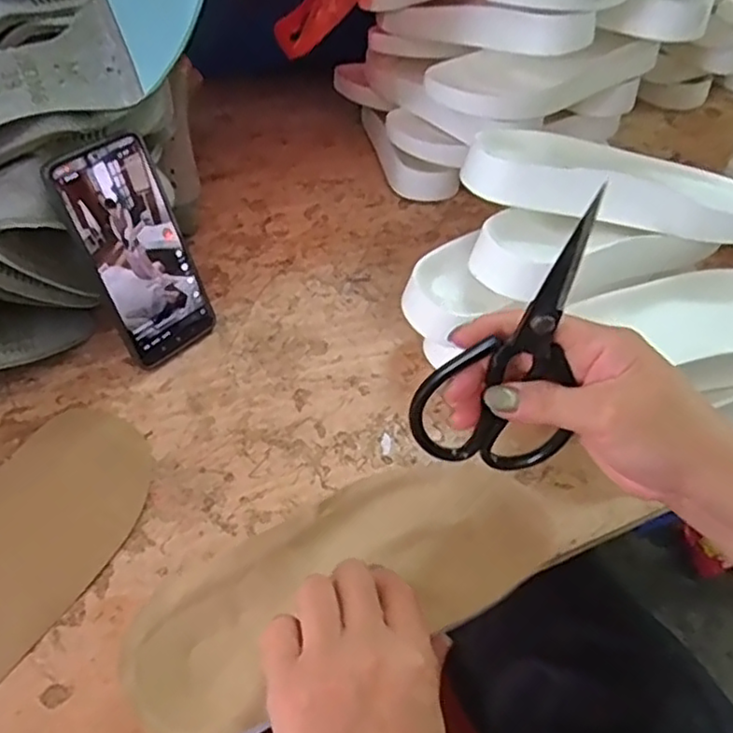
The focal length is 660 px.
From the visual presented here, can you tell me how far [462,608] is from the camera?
37.4 centimetres

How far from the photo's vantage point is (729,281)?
540mm

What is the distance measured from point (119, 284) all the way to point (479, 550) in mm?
311

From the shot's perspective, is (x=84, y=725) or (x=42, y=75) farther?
(x=42, y=75)

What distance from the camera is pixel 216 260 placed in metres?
0.609

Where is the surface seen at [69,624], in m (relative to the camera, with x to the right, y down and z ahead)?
(-0.173, 0.150, 0.367)

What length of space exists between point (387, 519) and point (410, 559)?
0.027 m

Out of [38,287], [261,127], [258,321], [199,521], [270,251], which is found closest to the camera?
[199,521]

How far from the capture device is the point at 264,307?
56.5 cm

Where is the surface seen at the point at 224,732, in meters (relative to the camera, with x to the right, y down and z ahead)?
(-0.069, 0.178, 0.309)

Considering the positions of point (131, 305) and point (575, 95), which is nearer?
point (131, 305)

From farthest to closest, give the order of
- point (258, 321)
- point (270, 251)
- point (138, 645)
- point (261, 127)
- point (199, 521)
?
1. point (261, 127)
2. point (270, 251)
3. point (258, 321)
4. point (199, 521)
5. point (138, 645)

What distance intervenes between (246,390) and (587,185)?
11.64 inches

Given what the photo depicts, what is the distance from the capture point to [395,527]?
39.2 centimetres

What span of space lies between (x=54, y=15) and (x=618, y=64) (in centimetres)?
49.3

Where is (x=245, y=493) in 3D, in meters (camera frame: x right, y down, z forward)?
(-0.082, 0.086, 0.436)

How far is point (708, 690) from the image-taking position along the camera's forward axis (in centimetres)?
51.5

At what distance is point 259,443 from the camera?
0.466 meters

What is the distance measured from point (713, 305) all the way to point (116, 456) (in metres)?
0.462

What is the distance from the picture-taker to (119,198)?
1.518 ft

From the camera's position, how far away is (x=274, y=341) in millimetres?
537

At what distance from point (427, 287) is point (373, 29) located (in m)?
0.358
